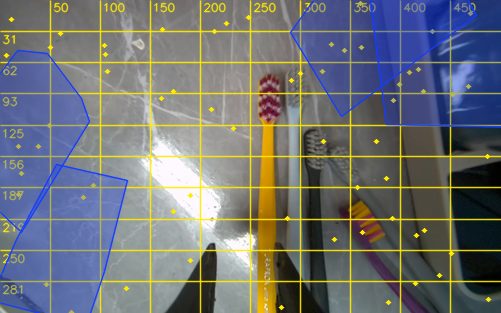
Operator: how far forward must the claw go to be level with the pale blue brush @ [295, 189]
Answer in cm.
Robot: About 2.8 cm.
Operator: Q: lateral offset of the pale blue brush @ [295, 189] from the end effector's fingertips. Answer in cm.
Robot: 3.1 cm right or so.
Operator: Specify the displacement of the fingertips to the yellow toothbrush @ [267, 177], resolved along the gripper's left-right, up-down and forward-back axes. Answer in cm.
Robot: 1.3 cm right, 2.7 cm up and 2.9 cm forward in the hand's frame.
